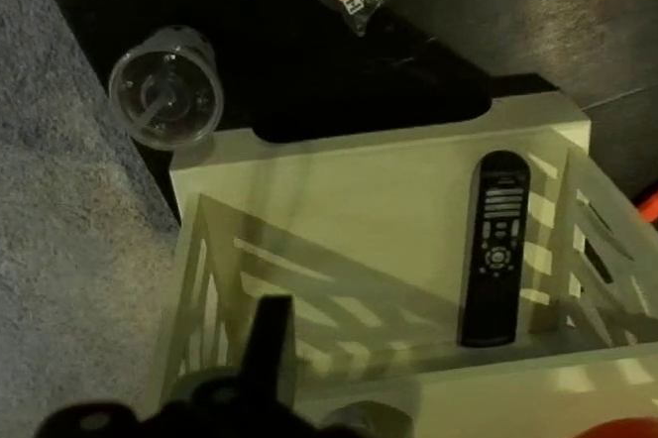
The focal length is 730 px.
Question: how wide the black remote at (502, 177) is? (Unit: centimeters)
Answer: 5.5 cm

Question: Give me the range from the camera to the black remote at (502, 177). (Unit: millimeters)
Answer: 707 mm

